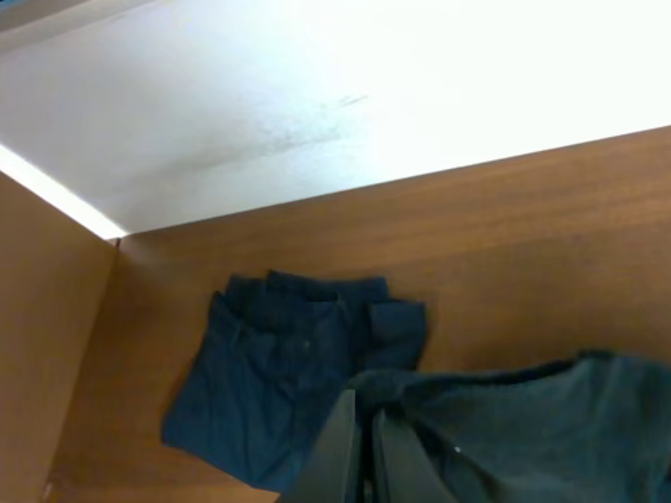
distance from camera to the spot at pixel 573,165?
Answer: approx. 61cm
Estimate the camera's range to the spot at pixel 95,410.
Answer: approx. 70cm
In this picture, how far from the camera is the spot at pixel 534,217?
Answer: approx. 60cm
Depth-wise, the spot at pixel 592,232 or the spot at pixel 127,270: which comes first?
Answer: the spot at pixel 592,232
